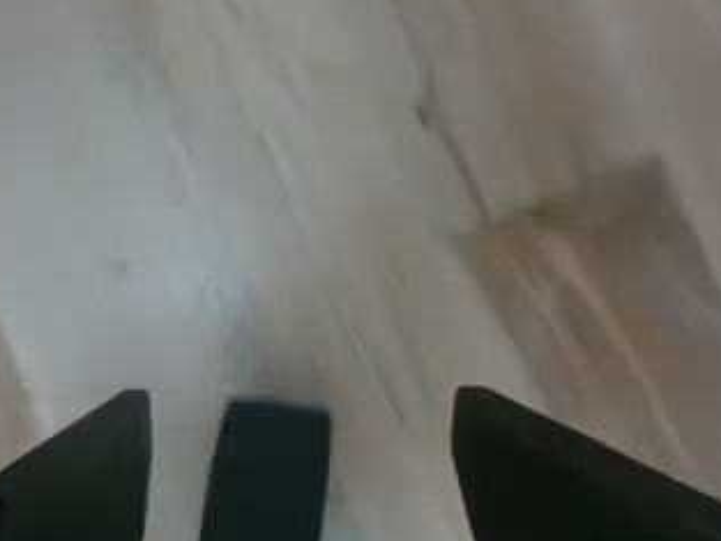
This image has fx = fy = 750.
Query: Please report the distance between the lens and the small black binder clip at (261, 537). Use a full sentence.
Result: The estimated depth of the small black binder clip at (261, 537) from the camera is 13.7 centimeters.
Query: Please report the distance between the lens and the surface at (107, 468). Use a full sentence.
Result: The estimated depth of the surface at (107, 468) from the camera is 7.7 centimeters.
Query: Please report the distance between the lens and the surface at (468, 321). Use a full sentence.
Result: The estimated depth of the surface at (468, 321) from the camera is 14.6 centimeters.
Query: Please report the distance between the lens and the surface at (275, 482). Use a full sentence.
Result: The estimated depth of the surface at (275, 482) from the camera is 13.8 centimeters.
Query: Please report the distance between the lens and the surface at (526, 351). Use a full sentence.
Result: The estimated depth of the surface at (526, 351) from the camera is 14.6 centimeters.
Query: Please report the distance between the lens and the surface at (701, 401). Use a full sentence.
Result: The estimated depth of the surface at (701, 401) from the camera is 14.6 centimeters.
